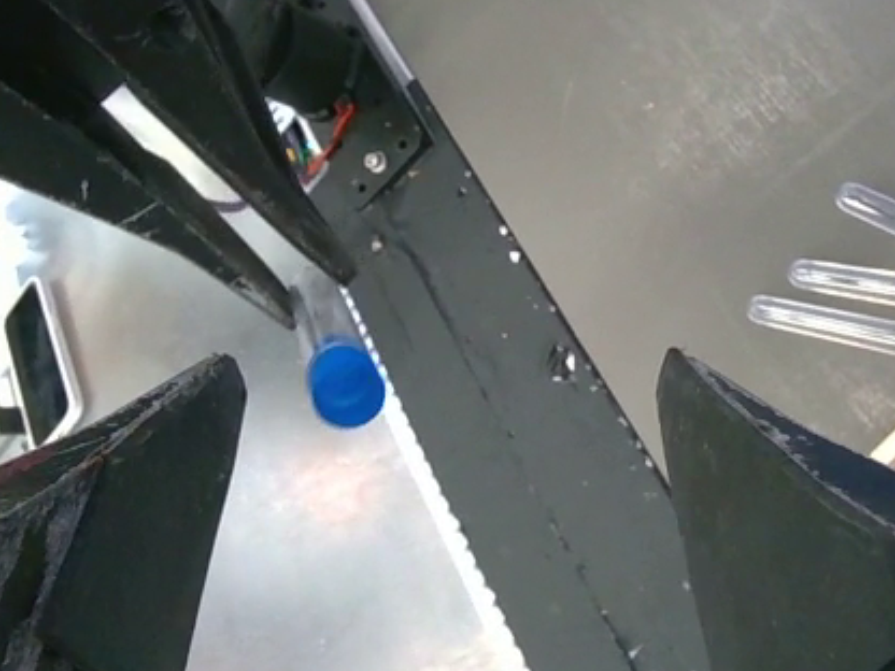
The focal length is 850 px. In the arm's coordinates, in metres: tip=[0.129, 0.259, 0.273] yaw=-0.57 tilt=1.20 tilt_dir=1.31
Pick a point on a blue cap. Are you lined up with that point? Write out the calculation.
Blue cap: at (345, 379)
Going straight down, the gripper lands at: (829, 417)
Offset right in the picture ≈ -0.012 m
Offset up in the picture ≈ -0.002 m
Picture right, in the arm's axes = (cos(yaw), sin(yaw)) = (cos(-0.57), sin(-0.57)) = (0.842, -0.540)
Picture up, in the arm's axes = (-sin(yaw), cos(yaw)) = (0.540, 0.842)
Move = offset right * picture right + offset up * picture up = -0.012 * (0.842, -0.540) + (-0.002) * (0.540, 0.842) = (-0.011, 0.005) m
Goal = tip + move = (0.129, 0.259) + (-0.011, 0.005) = (0.118, 0.264) m
Distance to move = sqrt((-0.011)^2 + 0.005^2) = 0.012 m
Lined up (within 0.02 m)? 0.012 < 0.02, so yes
